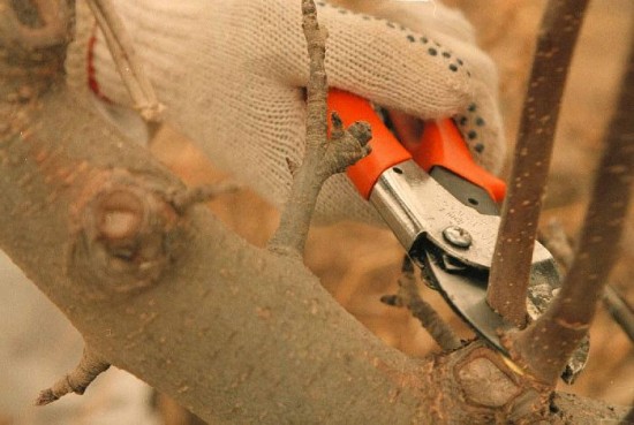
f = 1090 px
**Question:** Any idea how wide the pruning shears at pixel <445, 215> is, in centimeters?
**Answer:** 5 cm

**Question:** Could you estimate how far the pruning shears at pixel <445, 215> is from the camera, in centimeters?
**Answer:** 46 cm

